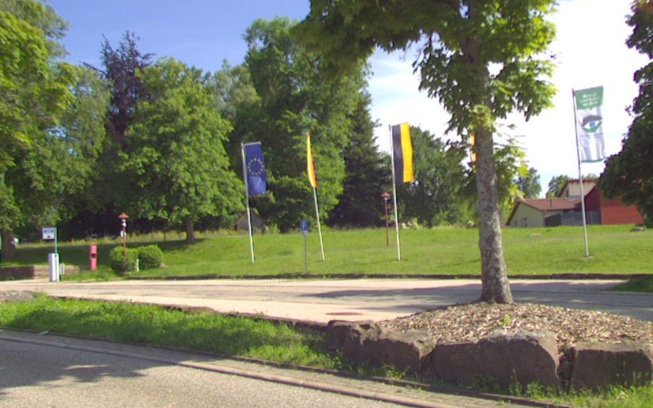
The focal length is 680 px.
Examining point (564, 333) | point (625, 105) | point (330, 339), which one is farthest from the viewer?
point (625, 105)

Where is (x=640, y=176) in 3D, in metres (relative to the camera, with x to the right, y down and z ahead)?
(10.31, -0.89, 22.11)

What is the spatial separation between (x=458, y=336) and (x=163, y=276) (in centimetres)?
3533

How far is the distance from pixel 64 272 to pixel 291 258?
16.3m

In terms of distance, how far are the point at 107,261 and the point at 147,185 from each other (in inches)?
272

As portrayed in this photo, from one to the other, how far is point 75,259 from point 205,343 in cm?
4485

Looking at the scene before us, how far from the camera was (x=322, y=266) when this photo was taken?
3746 cm

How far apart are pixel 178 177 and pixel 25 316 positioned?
3575 cm

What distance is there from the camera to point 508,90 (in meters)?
8.79

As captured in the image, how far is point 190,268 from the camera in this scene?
4388 cm

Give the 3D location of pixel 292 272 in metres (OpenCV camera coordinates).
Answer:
(-1.79, 3.65, 37.22)

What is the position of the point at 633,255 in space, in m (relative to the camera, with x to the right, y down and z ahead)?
(12.43, 2.02, 27.09)

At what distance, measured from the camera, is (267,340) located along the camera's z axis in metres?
9.53

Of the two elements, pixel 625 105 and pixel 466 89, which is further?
pixel 625 105

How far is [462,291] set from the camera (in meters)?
23.0

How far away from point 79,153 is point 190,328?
132ft

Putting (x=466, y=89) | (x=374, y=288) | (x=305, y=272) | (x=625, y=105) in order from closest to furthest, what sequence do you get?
(x=466, y=89), (x=625, y=105), (x=374, y=288), (x=305, y=272)

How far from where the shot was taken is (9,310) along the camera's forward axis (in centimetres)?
1551

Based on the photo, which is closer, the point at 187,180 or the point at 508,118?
the point at 508,118

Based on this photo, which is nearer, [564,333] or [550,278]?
[564,333]

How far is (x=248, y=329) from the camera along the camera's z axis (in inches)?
417

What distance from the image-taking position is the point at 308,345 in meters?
9.21

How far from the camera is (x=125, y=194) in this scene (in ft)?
163
